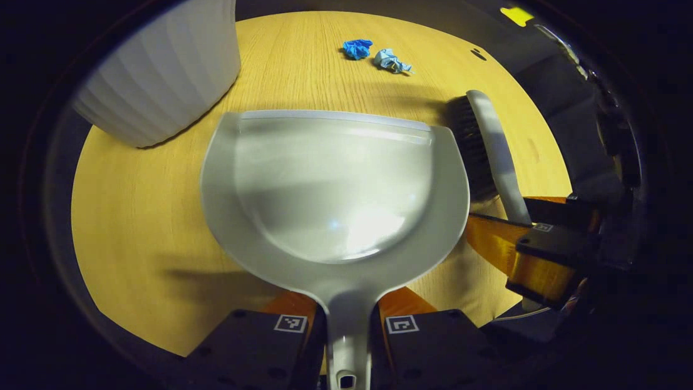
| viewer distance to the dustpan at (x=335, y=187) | 15.2cm. |
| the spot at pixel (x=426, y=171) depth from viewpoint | 16.2cm. |
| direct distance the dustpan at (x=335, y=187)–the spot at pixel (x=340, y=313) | 10.1cm. |
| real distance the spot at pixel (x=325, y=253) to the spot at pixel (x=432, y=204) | 9.6cm. |
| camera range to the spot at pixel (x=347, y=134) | 15.6cm. |
